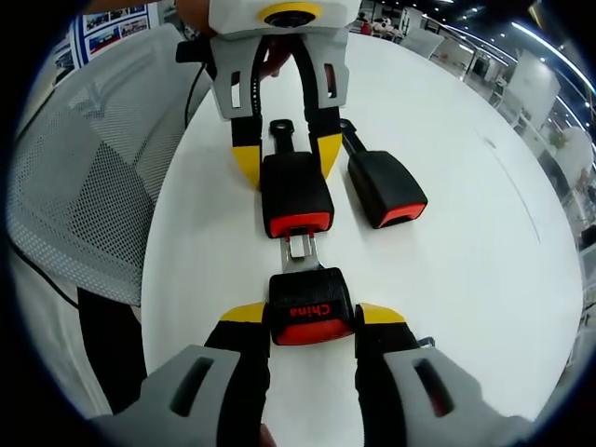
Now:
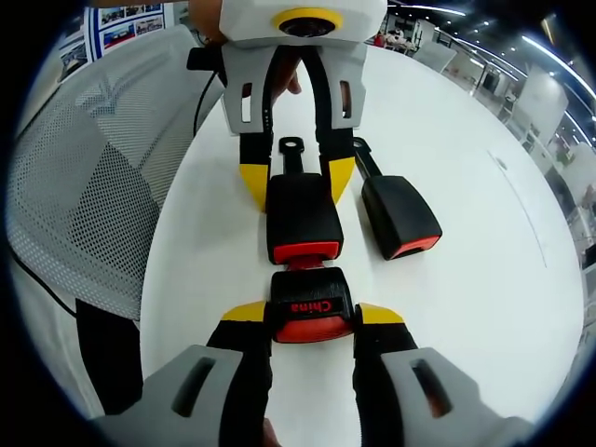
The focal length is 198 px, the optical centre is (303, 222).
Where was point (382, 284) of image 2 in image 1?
[373, 253]
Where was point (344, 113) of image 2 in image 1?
[329, 93]
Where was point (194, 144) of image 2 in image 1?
[186, 135]
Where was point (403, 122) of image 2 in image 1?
[388, 104]
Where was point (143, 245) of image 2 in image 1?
[142, 233]
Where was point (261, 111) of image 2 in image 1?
[249, 96]
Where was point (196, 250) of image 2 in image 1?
[194, 232]
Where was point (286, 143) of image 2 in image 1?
[276, 126]
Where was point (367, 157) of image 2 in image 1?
[352, 136]
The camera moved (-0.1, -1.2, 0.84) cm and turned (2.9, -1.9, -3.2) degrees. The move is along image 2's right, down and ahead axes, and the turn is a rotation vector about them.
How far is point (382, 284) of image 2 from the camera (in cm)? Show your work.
In image 1: (373, 253)
Lens distortion: too large to triangulate
Depth by eye ≈ 14.1 cm
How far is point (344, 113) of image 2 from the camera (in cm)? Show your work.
In image 1: (329, 93)
Lens distortion: too large to triangulate
Depth by eye ≈ 12.1 cm
